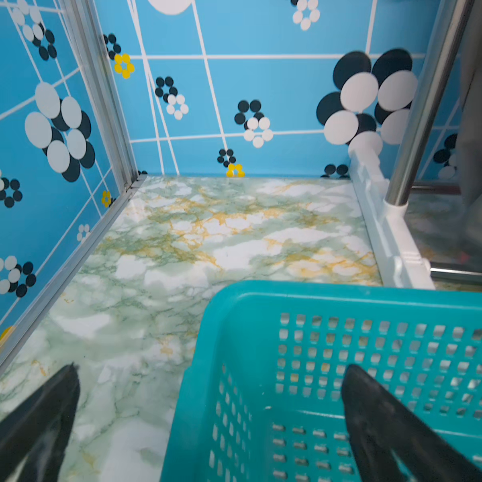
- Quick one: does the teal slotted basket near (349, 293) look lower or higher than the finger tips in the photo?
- Higher.
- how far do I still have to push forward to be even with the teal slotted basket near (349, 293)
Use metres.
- About 0.080 meters.
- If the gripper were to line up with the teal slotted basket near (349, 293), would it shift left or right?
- Right.
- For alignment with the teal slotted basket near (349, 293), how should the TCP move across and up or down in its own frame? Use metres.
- Right 0.097 meters, down 0.030 meters.
